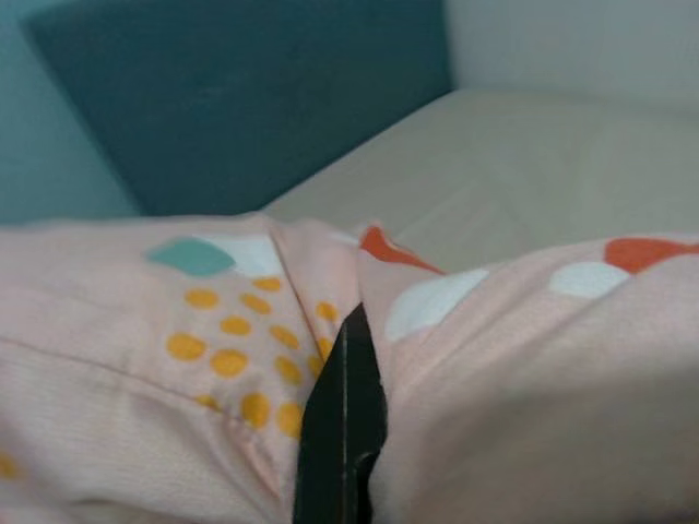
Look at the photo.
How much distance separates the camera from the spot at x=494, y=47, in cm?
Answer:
approx. 92.6 centimetres
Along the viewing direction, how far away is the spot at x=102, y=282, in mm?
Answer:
approx. 93 millimetres
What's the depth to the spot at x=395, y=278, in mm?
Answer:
approx. 94 millimetres
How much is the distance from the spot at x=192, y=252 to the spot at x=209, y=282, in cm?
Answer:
approx. 1.9 centimetres
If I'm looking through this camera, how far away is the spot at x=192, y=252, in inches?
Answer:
approx. 4.5 inches
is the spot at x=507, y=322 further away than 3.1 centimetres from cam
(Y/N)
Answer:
Y
